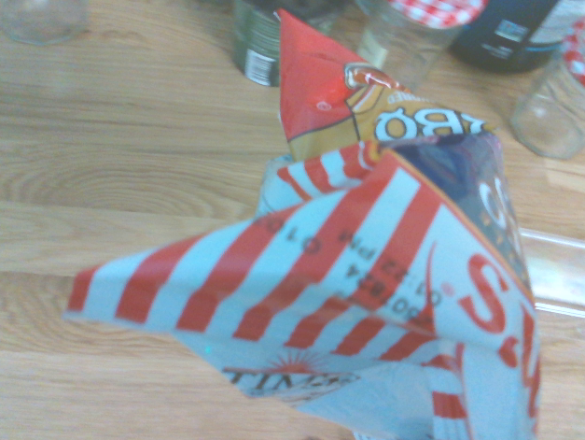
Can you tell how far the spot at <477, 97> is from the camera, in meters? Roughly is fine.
0.49 m
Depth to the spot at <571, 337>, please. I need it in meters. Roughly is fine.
0.40 m
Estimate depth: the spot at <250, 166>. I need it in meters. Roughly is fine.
0.42 m
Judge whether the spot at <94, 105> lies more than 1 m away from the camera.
no
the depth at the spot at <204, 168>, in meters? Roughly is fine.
0.41 m
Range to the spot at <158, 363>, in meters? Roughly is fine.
0.35 m
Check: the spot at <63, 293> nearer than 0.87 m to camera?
yes
